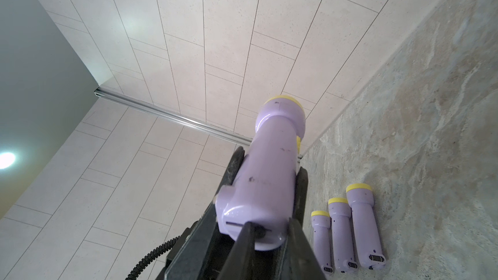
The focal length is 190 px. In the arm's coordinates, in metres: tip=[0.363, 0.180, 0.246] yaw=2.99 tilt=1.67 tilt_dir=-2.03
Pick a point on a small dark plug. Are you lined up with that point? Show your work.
Small dark plug: at (260, 232)
Where the gripper would land if it went straight down: (269, 228)
Gap right in the picture ≈ -0.006 m
Gap up in the picture ≈ 0.004 m
Picture right, in the arm's axes = (cos(yaw), sin(yaw)) = (cos(2.99), sin(2.99)) = (-0.989, 0.151)
Picture up, in the arm's axes = (-sin(yaw), cos(yaw)) = (-0.151, -0.989)
Move = gap right × picture right + gap up × picture up = -0.006 × (-0.989, 0.151) + 0.004 × (-0.151, -0.989) = (0.005, -0.005) m
Goal = tip + move = (0.363, 0.180) + (0.005, -0.005) = (0.368, 0.175) m
Length of the move = √(0.005² + (-0.005)²) = 0.007 m
Lined up (within 0.02 m)? 0.007 < 0.02, so yes
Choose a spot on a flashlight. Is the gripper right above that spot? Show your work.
Flashlight: at (270, 167)
Where the gripper would land if it went straight down: (269, 228)
Gap right in the picture ≈ 0.019 m
Gap up in the picture ≈ 0.024 m
Picture right, in the arm's axes = (cos(yaw), sin(yaw)) = (cos(2.99), sin(2.99)) = (-0.989, 0.151)
Picture up, in the arm's axes = (-sin(yaw), cos(yaw)) = (-0.151, -0.989)
Move = gap right × picture right + gap up × picture up = 0.019 × (-0.989, 0.151) + 0.024 × (-0.151, -0.989) = (-0.022, -0.021) m
Goal = tip + move = (0.363, 0.180) + (-0.022, -0.021) = (0.341, 0.159) m
Length of the move = √((-0.022)² + (-0.021)²) = 0.030 m
Lined up (within 0.02 m)? 0.030 ≥ 0.02, so no
